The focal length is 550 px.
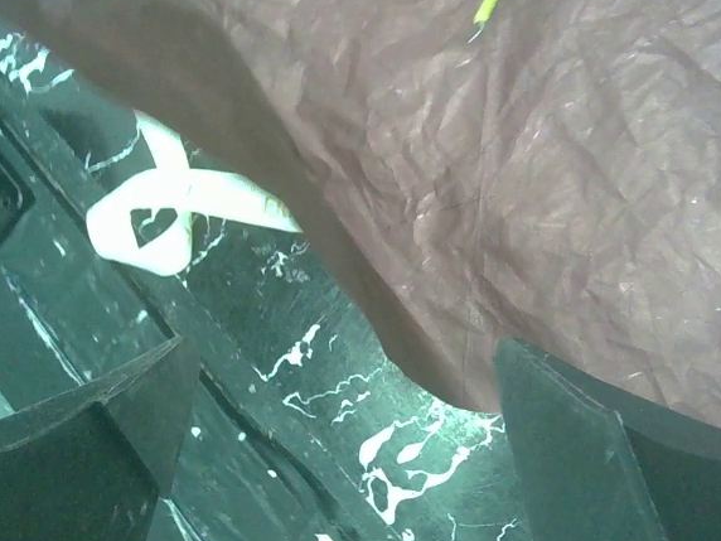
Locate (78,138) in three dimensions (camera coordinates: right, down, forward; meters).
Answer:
(-0.180, -0.085, 0.346)

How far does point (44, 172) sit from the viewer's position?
0.36m

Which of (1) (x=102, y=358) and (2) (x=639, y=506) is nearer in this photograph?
(2) (x=639, y=506)

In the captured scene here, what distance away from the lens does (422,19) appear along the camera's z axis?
0.28 m

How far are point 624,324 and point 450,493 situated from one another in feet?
0.39

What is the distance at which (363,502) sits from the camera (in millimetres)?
285

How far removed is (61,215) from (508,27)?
29.3 cm

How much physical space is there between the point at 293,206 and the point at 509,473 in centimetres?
17.6

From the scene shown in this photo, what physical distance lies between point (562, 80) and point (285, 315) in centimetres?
18.4

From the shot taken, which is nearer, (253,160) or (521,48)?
(521,48)

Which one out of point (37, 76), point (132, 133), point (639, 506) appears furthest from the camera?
point (37, 76)

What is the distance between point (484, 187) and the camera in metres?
0.27

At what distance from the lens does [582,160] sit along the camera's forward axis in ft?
0.85

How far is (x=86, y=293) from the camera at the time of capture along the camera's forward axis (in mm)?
342

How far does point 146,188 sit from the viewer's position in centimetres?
31.2

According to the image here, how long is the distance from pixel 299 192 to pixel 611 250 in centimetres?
15.9

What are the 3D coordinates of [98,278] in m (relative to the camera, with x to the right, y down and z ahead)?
(-0.165, 0.005, 0.341)

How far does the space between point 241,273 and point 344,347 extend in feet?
0.24

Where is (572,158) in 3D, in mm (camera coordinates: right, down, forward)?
(101, -53, 260)

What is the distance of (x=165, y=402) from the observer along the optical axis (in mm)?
121

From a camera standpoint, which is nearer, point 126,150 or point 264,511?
point 264,511

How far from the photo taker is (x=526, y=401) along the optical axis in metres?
0.12

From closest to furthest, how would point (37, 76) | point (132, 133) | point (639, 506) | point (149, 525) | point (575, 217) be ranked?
point (639, 506), point (149, 525), point (575, 217), point (132, 133), point (37, 76)
